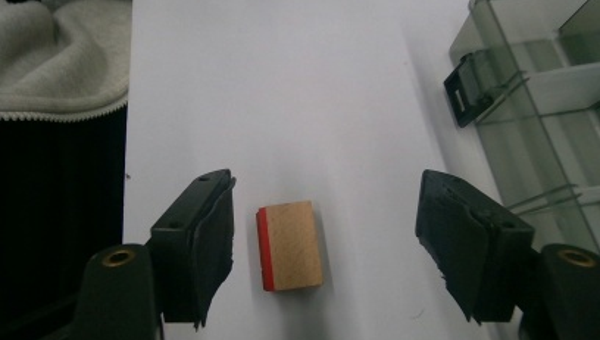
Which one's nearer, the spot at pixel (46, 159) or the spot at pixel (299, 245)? the spot at pixel (299, 245)
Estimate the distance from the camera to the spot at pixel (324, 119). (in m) approx. 0.170 m
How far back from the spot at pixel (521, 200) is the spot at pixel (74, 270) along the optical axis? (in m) approx. 0.028 m
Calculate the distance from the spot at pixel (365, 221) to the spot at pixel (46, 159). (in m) approx. 0.180 m
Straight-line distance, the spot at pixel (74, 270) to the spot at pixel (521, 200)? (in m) approx. 0.221 m
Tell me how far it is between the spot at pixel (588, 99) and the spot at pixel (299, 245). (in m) approx. 0.159 m
